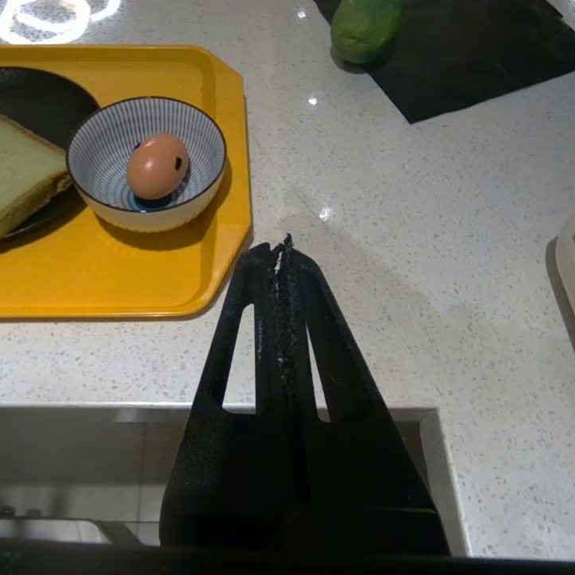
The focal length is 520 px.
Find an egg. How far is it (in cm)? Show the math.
Location: (156, 166)
Edges: (133, 190), (181, 142)
Span in pixels = √((181 − 133)² + (190 − 142)²) = 68 px
Physical span ≈ 5.1 cm
Distance from the camera = focal length × physical span / span in pixels = 520 × 5.1 / 68 = 39.0 cm
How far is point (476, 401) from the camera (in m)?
0.337
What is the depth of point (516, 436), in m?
0.327
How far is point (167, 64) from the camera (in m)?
0.499
